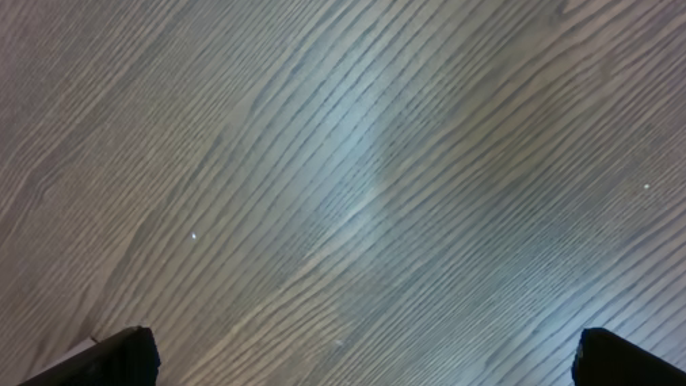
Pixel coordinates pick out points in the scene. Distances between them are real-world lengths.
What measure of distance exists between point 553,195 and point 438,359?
16.4 centimetres

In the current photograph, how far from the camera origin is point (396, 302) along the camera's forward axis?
1.189 feet

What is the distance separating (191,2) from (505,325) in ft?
1.174

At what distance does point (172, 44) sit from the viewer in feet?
1.159

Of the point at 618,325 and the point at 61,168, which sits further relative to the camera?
the point at 61,168

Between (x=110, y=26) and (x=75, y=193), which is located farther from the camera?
(x=75, y=193)

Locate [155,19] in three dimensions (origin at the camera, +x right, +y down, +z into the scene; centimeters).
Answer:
(-14.8, -13.8, 35.2)

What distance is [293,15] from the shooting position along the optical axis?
335mm

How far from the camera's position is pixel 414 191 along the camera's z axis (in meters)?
0.344

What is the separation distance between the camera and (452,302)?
355 millimetres

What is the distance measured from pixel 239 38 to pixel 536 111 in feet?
0.764

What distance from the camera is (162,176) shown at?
14.77 inches

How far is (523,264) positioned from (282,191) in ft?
0.659

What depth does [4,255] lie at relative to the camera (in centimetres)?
41.3

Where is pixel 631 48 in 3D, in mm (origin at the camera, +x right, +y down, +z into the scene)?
(205, -103, 302)

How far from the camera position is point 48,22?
36.6 centimetres

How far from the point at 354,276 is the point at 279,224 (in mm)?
76

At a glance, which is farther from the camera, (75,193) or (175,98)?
(75,193)

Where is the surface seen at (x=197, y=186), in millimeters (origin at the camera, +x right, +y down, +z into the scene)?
(-121, -6, 372)

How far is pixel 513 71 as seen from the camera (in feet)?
1.040

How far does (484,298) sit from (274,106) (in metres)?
0.228

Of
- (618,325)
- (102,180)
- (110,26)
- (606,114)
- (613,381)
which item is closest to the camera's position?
(613,381)

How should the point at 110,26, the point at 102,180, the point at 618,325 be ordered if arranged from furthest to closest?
the point at 102,180 → the point at 110,26 → the point at 618,325
